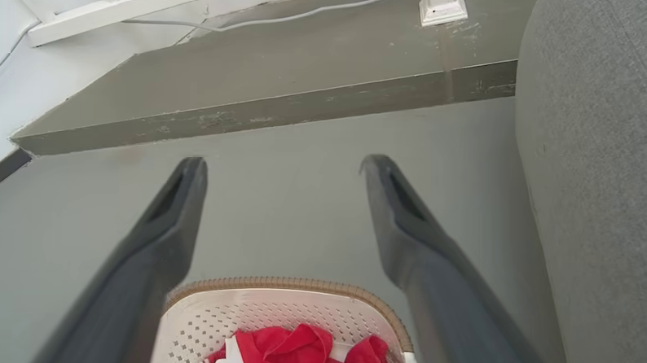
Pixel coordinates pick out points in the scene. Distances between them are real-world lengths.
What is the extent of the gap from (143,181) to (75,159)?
10.10 inches

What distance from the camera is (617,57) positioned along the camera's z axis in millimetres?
258

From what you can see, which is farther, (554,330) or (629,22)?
(554,330)

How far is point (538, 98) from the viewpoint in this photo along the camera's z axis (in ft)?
1.160

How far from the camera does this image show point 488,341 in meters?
0.067

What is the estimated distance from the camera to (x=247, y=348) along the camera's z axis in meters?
0.481

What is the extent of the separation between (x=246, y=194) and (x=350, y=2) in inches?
17.69

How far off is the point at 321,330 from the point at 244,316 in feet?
0.293

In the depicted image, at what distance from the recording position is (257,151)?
72.9 centimetres

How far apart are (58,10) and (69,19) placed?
8.4 cm

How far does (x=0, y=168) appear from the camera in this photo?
3.005 ft

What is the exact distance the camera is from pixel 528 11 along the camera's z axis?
0.632m

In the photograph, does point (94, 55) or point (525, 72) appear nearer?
point (525, 72)

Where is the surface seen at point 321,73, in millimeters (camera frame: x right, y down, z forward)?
(-2, -191, 695)

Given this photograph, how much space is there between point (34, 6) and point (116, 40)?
0.207 metres

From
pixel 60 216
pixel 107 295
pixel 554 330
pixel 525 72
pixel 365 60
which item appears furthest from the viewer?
pixel 60 216

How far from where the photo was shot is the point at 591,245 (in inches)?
10.48

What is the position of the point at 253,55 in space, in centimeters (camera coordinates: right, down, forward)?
(-14.1, -26.0, 79.2)

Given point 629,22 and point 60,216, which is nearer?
point 629,22

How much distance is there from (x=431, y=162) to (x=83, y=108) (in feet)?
2.572

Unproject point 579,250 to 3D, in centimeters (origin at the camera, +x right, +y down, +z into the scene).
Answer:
(16.5, 4.3, 28.4)

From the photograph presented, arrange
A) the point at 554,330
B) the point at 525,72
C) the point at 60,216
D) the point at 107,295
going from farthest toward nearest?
the point at 60,216 → the point at 554,330 → the point at 525,72 → the point at 107,295

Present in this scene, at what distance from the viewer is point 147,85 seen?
2.789 feet
